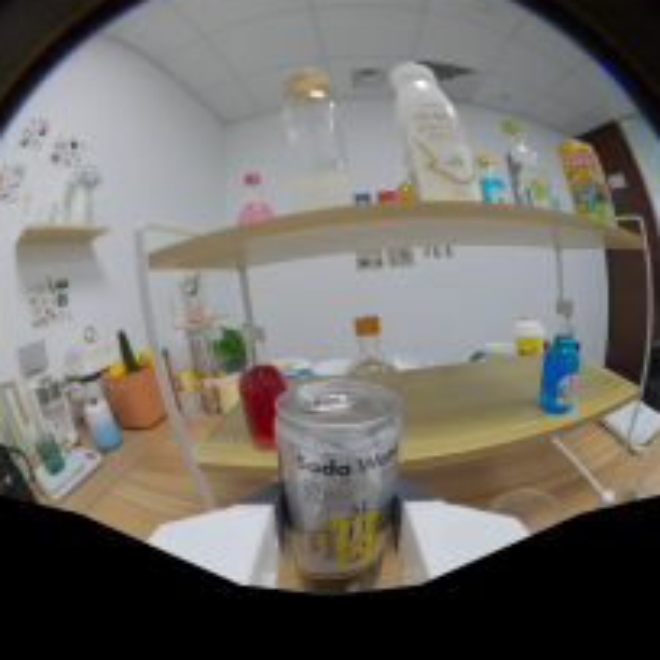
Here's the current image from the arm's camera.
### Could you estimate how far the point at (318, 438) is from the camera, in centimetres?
8.6cm

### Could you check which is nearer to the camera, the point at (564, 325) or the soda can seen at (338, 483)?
The soda can seen at (338, 483)

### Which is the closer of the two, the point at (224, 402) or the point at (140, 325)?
The point at (224, 402)

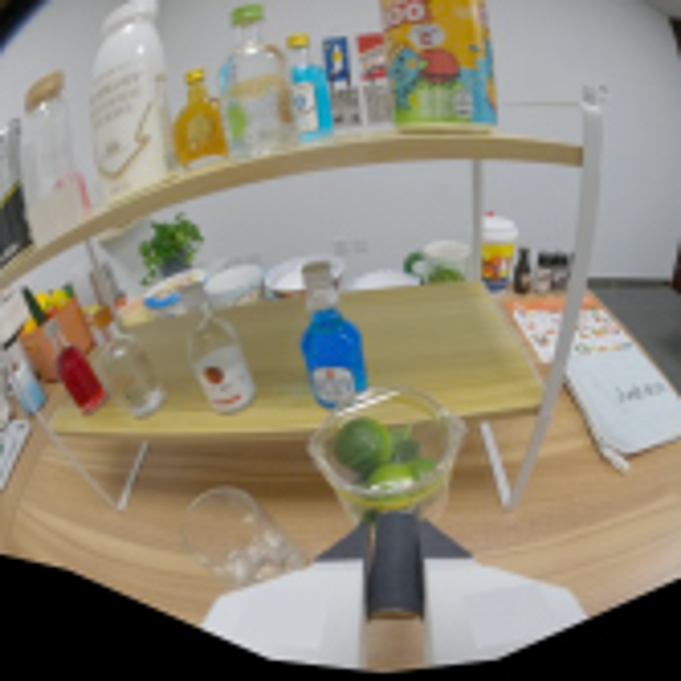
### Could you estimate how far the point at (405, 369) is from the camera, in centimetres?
27.0cm

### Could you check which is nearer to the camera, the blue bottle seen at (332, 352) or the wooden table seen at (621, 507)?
The blue bottle

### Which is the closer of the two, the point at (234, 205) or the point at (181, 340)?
The point at (181, 340)

